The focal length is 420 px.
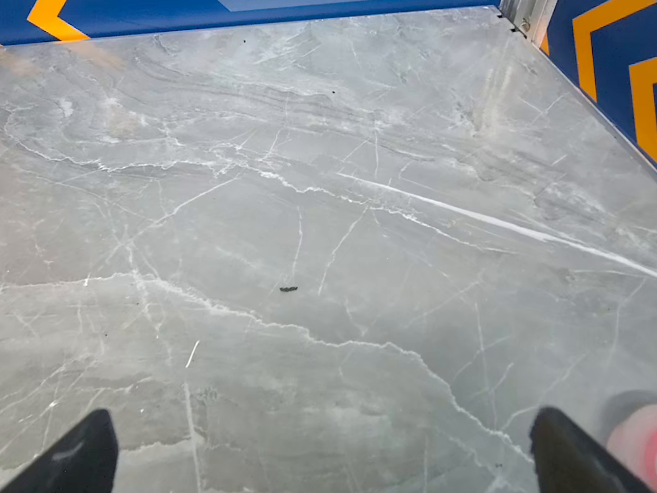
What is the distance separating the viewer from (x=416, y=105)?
0.30 metres

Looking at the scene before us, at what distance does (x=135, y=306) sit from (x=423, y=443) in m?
0.14

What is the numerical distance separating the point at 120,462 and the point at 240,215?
0.12 m

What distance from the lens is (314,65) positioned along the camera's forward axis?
33.5cm

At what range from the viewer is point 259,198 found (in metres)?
0.25

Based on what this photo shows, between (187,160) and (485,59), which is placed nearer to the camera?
(187,160)

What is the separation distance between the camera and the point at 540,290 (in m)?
0.21

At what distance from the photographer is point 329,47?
35.2cm

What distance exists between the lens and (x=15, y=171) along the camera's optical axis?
26.3 centimetres

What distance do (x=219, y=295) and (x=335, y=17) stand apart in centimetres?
29.4

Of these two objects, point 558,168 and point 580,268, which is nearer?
point 580,268

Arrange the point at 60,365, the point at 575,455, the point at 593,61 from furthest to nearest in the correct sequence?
the point at 593,61, the point at 60,365, the point at 575,455

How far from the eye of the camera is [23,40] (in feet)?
1.29

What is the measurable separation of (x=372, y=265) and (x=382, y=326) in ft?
0.11

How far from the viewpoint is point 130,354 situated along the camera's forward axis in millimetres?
193

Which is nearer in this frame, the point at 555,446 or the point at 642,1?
the point at 555,446

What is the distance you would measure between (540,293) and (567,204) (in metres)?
0.07

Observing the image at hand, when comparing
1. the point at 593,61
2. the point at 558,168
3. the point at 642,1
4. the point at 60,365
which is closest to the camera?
the point at 60,365

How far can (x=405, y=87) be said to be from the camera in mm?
314

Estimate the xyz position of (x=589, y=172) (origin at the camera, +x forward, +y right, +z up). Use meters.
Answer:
(0.258, 0.163, 0.044)

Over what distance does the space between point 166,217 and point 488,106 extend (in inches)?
9.17

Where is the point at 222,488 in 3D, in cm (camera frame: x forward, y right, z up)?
(16.3, -3.9, -8.1)

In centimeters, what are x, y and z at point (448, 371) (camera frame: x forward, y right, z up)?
(18.7, 5.2, -4.9)
